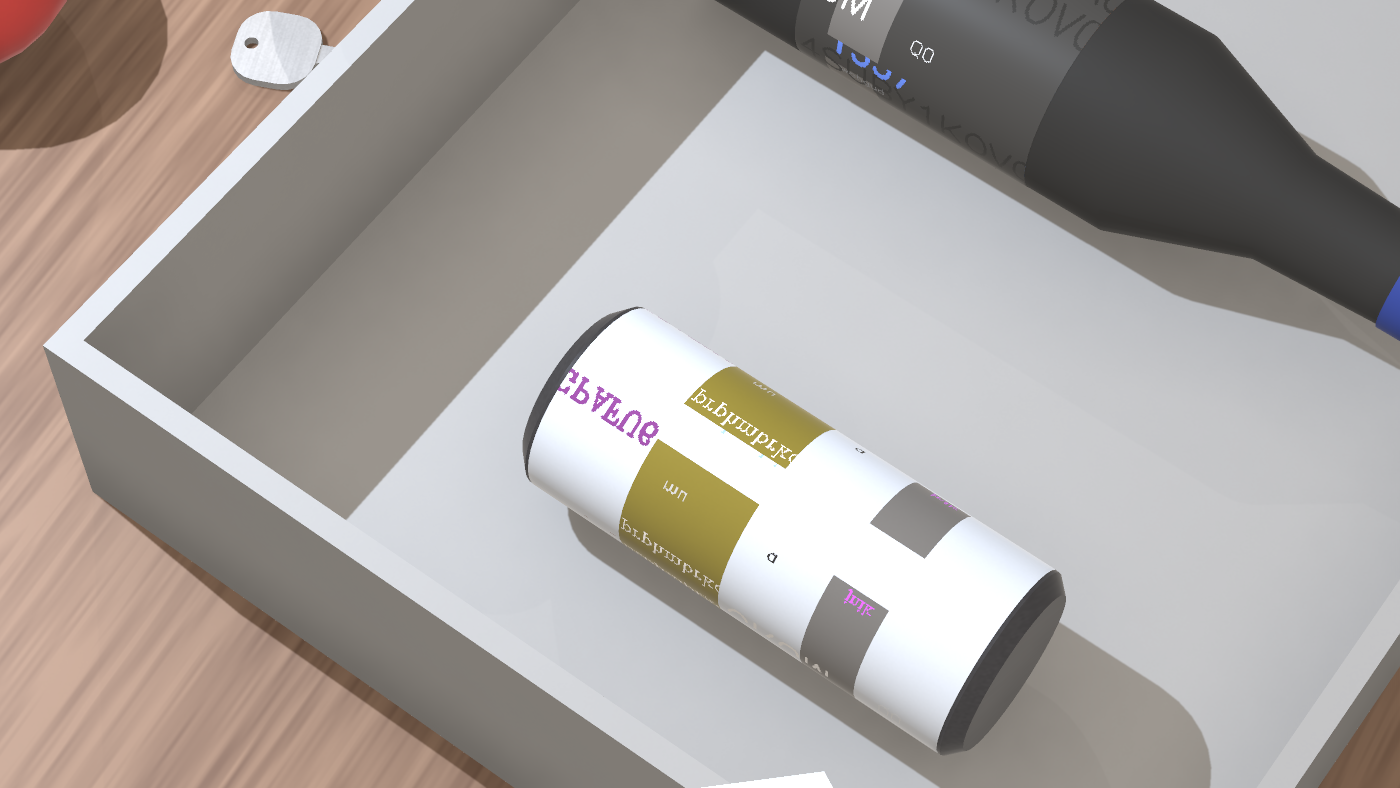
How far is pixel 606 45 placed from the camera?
0.865 m

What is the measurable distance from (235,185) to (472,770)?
157mm

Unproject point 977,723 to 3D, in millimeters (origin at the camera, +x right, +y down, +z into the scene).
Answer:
(67, 79, 735)

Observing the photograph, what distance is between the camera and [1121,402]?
2.657ft

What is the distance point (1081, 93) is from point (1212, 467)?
10.4cm

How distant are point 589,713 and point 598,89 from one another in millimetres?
233

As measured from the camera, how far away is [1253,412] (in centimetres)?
80.9

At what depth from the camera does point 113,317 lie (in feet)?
2.421

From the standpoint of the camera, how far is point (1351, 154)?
850 mm

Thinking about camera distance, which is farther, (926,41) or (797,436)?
(926,41)

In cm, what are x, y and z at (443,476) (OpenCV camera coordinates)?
(-6.7, 2.2, 79.6)

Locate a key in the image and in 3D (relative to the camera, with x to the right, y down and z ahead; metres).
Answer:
(277,50), at (-0.120, -0.097, 0.863)

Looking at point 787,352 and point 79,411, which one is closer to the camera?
point 79,411

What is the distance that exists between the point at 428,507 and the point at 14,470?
11.0 cm

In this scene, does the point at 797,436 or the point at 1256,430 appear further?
the point at 1256,430

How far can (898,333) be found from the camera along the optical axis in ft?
2.689

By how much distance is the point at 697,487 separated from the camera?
2.429 feet

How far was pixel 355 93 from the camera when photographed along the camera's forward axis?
0.783 meters
